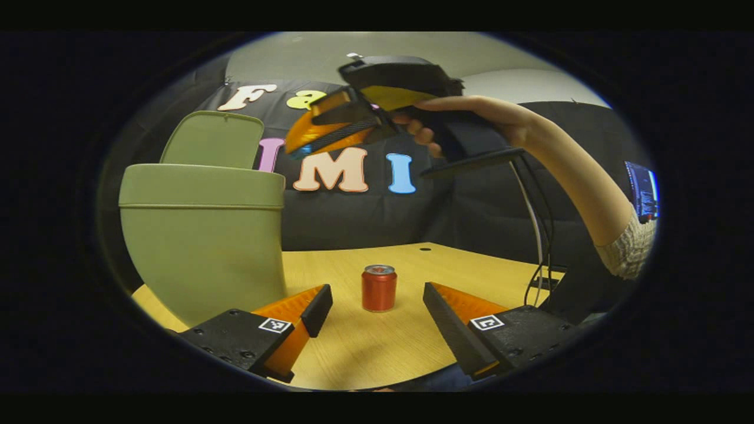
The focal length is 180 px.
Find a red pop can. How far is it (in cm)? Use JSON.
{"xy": [378, 287], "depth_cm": 27.6}
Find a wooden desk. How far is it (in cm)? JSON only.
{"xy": [383, 347], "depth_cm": 19.0}
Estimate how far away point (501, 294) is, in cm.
31.5
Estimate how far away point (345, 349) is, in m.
0.183
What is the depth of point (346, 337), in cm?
21.3
